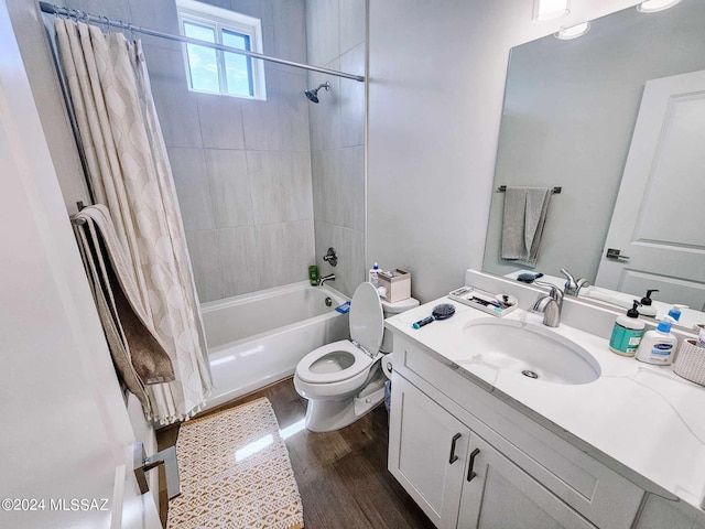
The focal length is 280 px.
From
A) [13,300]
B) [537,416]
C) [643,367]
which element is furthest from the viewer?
[643,367]

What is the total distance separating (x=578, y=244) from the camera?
1.06 m

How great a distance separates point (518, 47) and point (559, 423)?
1291 mm

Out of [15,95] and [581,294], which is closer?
[15,95]

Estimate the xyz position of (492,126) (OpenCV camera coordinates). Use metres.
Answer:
(0.60, -0.59, 1.22)

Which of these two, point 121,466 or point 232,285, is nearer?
point 121,466

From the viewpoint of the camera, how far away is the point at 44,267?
0.35m

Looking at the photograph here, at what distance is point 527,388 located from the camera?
30.2 inches

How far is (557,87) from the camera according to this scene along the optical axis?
1041 mm

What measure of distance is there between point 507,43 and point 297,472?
2160 mm

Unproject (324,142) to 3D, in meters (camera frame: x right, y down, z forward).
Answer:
(-0.23, -0.99, 2.30)

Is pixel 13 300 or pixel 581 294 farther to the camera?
pixel 581 294

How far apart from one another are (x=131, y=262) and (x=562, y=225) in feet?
5.75

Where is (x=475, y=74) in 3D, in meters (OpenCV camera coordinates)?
(0.54, -0.83, 1.24)

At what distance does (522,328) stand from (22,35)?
1764 millimetres

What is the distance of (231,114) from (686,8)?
233 centimetres

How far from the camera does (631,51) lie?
2.86ft

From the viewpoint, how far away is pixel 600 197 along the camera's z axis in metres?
0.98

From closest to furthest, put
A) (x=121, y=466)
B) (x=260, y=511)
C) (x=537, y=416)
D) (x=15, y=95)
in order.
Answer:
(x=15, y=95), (x=121, y=466), (x=537, y=416), (x=260, y=511)

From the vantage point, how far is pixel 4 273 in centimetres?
26

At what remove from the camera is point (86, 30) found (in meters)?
1.10

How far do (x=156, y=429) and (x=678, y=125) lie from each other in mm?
2649

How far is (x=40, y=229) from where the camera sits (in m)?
0.37
